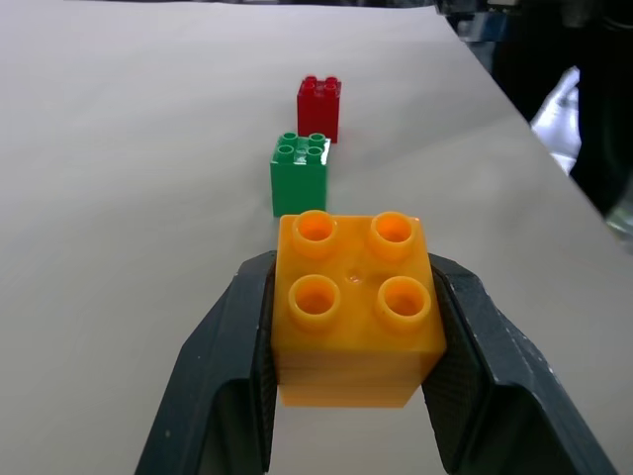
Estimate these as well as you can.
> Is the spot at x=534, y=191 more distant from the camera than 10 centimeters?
yes
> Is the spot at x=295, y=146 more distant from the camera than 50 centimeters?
no
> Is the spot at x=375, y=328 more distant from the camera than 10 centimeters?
no
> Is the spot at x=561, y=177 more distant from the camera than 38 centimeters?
no
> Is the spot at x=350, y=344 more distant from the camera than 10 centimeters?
no
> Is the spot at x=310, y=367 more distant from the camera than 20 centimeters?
no
